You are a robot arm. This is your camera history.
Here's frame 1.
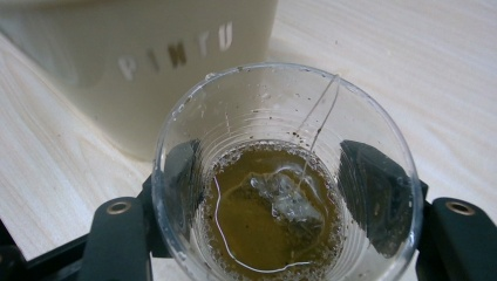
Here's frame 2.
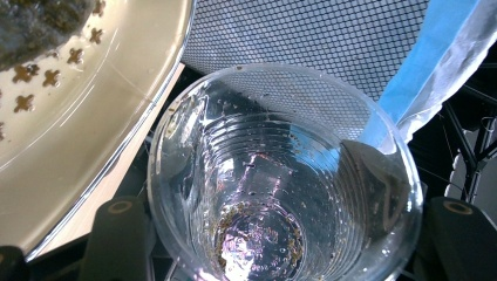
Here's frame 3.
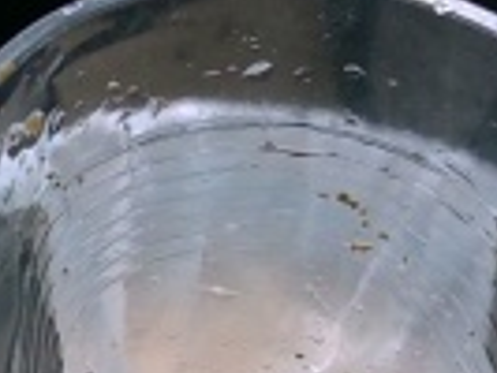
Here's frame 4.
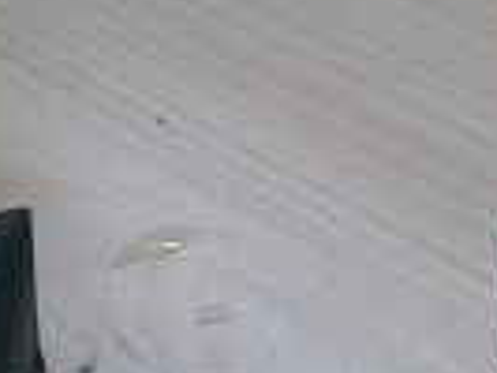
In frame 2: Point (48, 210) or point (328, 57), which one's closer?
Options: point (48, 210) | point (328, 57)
point (48, 210)
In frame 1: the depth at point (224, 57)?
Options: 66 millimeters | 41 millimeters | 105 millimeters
105 millimeters
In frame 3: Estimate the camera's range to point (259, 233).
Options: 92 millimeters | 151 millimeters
151 millimeters
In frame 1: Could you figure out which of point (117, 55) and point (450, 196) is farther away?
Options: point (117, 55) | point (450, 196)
point (450, 196)
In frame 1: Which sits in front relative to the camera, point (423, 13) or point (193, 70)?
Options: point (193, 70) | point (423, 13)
point (193, 70)
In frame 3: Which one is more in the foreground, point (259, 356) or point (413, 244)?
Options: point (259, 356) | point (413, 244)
point (413, 244)
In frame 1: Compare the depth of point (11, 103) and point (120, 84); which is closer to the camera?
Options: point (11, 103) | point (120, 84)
point (120, 84)
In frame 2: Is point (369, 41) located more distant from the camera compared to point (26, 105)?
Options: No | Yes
Yes
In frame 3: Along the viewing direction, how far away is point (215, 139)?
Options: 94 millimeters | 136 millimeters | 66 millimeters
136 millimeters
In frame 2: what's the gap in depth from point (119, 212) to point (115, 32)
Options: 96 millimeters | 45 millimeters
45 millimeters
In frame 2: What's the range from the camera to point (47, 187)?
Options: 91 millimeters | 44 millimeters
91 millimeters
